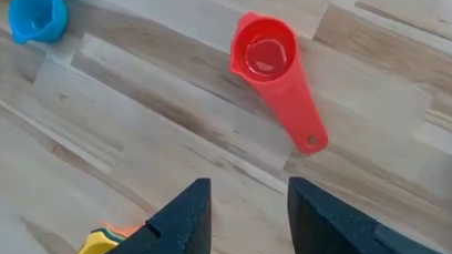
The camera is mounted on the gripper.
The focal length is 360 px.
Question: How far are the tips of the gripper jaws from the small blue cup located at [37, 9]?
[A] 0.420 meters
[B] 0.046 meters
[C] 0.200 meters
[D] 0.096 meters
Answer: A

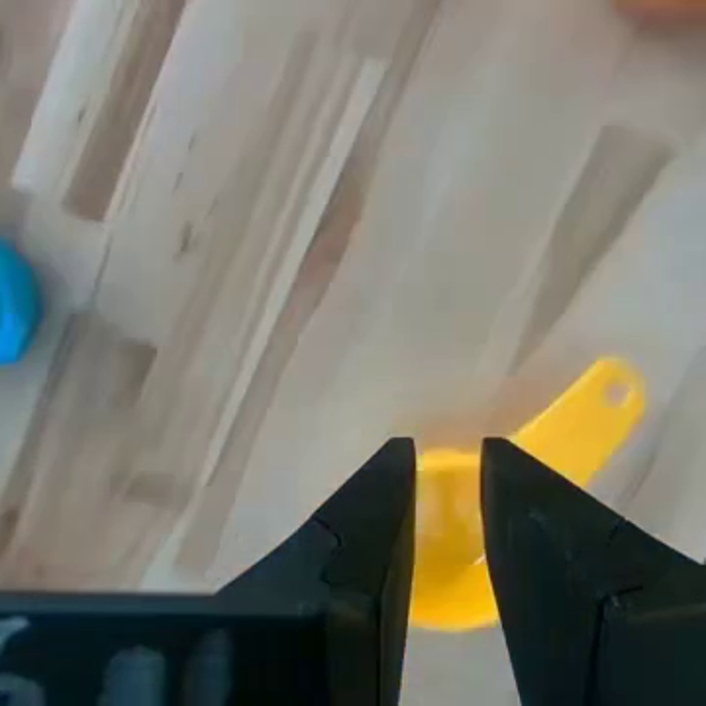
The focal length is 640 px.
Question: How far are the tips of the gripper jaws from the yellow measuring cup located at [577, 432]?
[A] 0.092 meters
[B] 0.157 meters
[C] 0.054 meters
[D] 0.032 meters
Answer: B

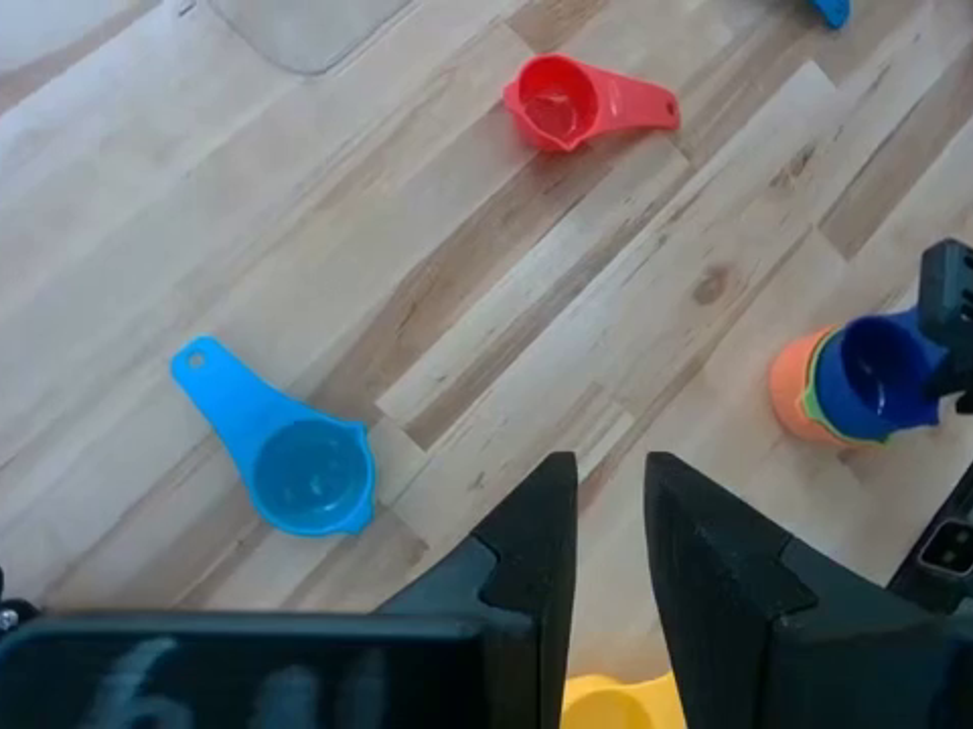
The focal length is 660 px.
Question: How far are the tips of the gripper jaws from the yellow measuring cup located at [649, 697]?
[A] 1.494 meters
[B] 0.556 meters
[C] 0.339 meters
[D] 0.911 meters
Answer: C

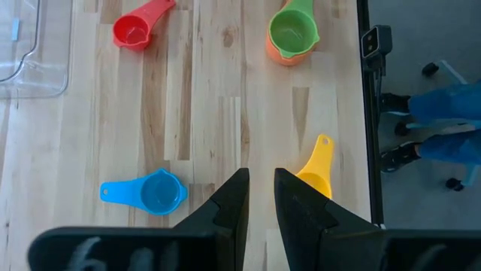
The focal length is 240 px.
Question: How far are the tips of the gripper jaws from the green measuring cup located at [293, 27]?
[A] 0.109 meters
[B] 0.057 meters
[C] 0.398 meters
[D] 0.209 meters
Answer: C

